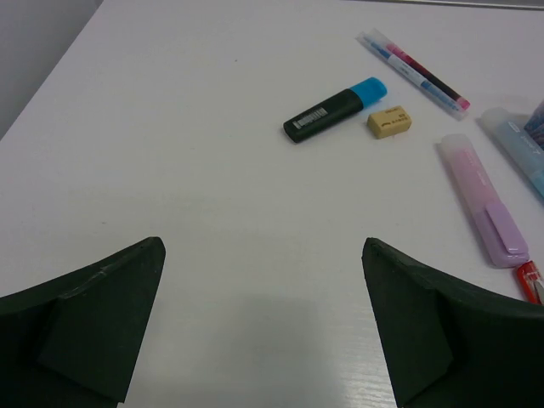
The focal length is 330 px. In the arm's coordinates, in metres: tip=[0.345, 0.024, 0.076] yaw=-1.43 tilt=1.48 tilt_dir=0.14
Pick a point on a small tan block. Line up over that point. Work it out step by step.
Small tan block: at (388, 122)
Going straight down, the gripper lands at: (266, 304)
Error right in the picture ≈ 0.106 m
Error up in the picture ≈ 0.154 m
Picture right, in the arm's axes = (cos(yaw), sin(yaw)) = (cos(-1.43), sin(-1.43)) = (0.140, -0.990)
Picture up, in the arm's axes = (-sin(yaw), cos(yaw)) = (0.990, 0.140)
Move = error right × picture right + error up × picture up = 0.106 × (0.140, -0.990) + 0.154 × (0.990, 0.140) = (0.167, -0.083) m
Target = tip + move = (0.345, 0.024) + (0.167, -0.083) = (0.512, -0.059) m
Distance to move = √(0.167² + (-0.083)²) = 0.186 m
Lined up before moving (within 0.02 m)? 0.186 ≥ 0.02, so no
